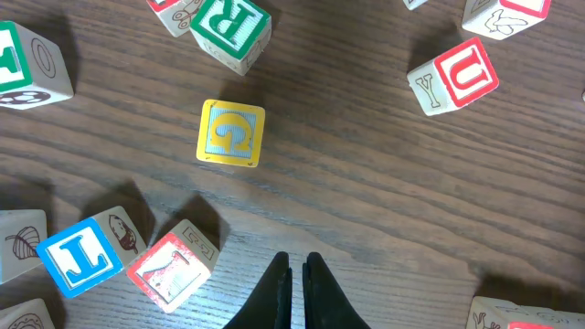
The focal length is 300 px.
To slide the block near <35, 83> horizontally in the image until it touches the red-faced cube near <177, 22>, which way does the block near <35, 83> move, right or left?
right

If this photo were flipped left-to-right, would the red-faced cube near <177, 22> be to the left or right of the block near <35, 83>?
left

